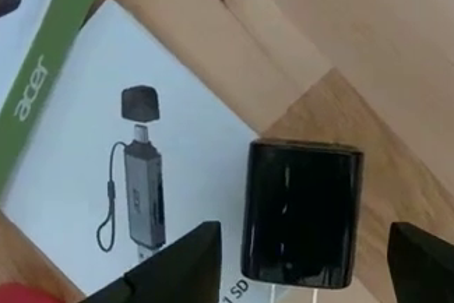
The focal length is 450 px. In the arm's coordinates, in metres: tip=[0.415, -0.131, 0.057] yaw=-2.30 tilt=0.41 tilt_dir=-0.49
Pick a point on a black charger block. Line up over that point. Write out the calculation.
Black charger block: at (301, 214)
Where the gripper would land: (309, 237)
Gap right in the picture ≈ -0.003 m
Gap up in the picture ≈ 0.006 m
Picture right, in the arm's axes = (cos(yaw), sin(yaw)) = (cos(-2.30), sin(-2.30)) = (-0.666, -0.746)
Picture up, in the arm's axes = (-sin(yaw), cos(yaw)) = (0.746, -0.666)
Move = gap right × picture right + gap up × picture up = -0.003 × (-0.666, -0.746) + 0.006 × (0.746, -0.666) = (0.006, -0.002) m
Target = tip + move = (0.415, -0.131) + (0.006, -0.002) = (0.421, -0.133) m
Distance to move = √(0.006² + (-0.002)²) = 0.006 m
Lined up before moving (within 0.02 m)? 0.006 < 0.02, so yes
